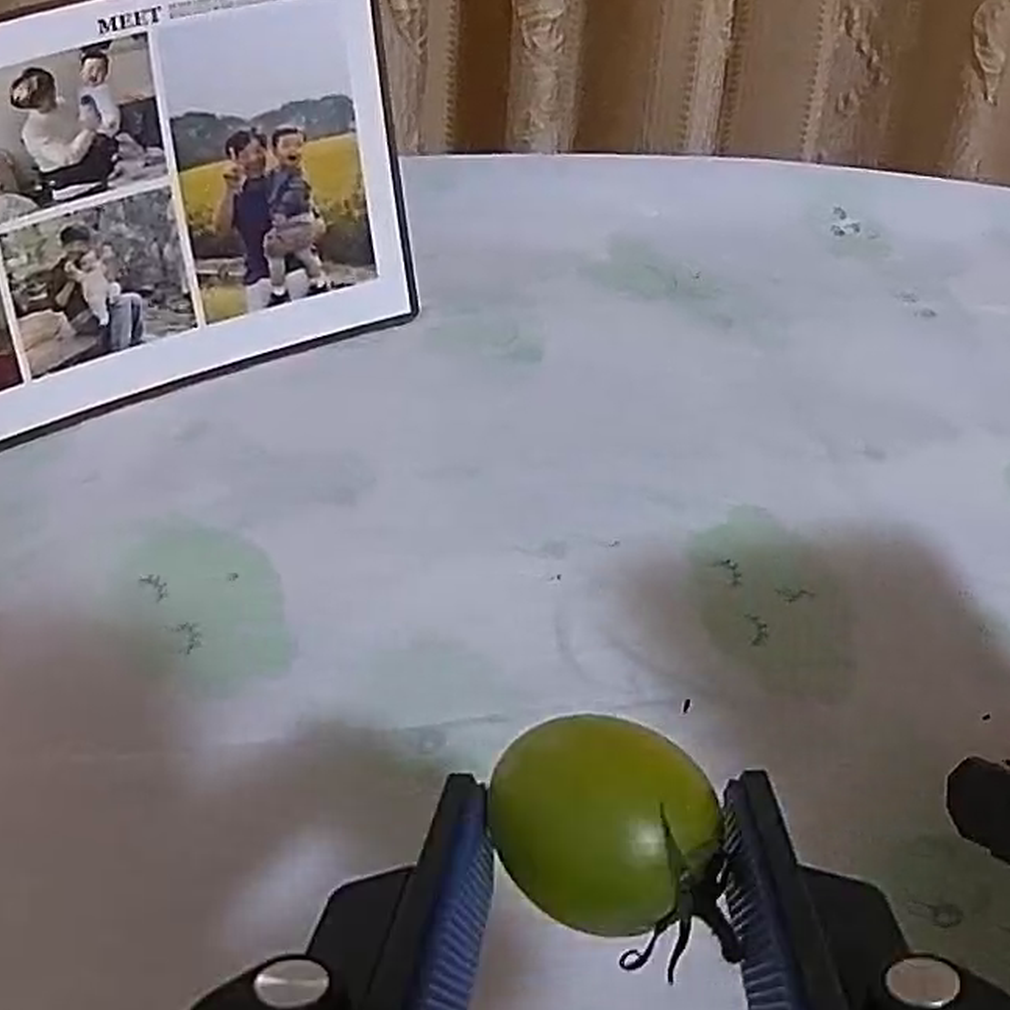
<question>Before the grasp: does the oval green tomato at (606, 842) fit within a 1.2 cm grip aperture? Write 1 for yes and 0 for no.</question>
<answer>0</answer>
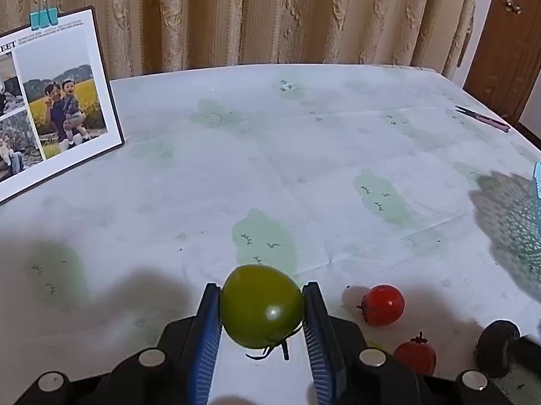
<question>Before the grasp: does the large green tomato at (261, 306) fit within a 7 cm grip aperture? Write 1 for yes and 0 for no.</question>
<answer>1</answer>
